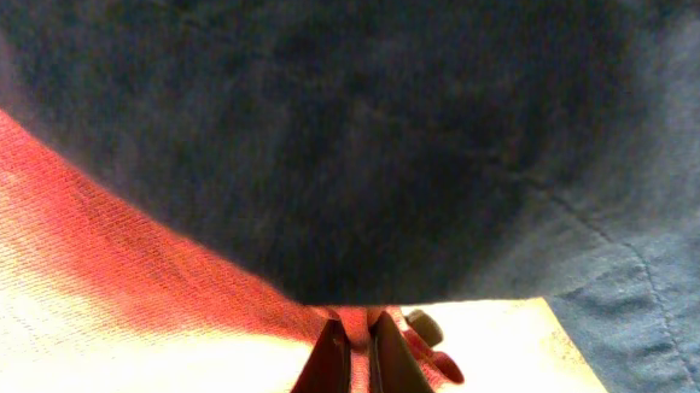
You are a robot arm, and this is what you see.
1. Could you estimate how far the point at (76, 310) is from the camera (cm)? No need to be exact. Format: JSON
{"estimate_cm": 9}
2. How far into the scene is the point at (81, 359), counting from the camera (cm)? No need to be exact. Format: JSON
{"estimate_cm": 9}
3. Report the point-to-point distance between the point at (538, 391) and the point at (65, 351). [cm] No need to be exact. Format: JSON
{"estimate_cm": 13}
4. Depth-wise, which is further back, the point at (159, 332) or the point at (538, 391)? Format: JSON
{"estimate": "point at (538, 391)"}
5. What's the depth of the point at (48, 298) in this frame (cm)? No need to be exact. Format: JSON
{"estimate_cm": 9}
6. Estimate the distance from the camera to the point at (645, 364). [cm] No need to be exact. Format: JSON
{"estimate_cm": 9}
